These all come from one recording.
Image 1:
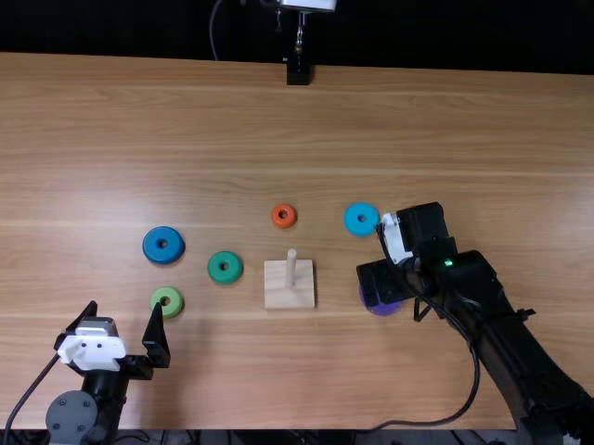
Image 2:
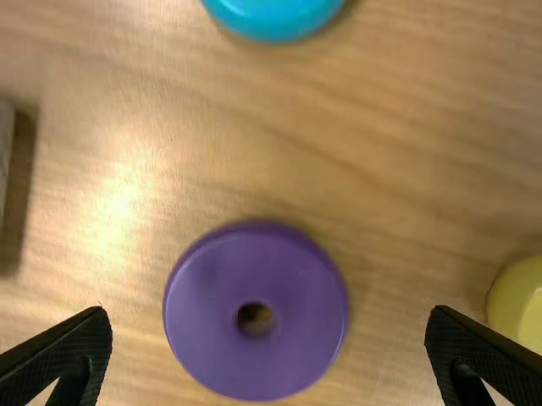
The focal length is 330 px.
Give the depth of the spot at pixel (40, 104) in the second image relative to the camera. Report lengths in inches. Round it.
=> 6 inches
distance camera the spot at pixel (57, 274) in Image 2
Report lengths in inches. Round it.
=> 6 inches
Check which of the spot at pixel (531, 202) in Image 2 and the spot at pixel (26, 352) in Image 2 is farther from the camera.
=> the spot at pixel (531, 202) in Image 2
